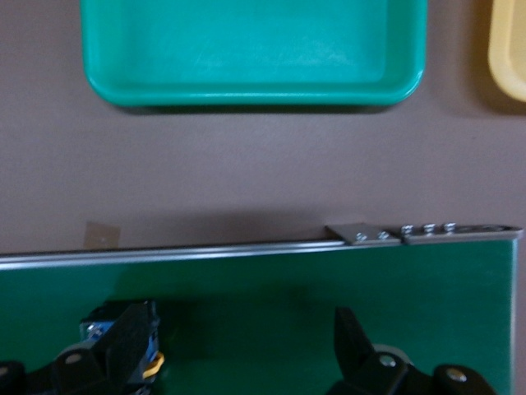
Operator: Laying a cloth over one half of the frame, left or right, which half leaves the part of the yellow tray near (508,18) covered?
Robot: right
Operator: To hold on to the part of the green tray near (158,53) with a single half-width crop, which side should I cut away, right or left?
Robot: right
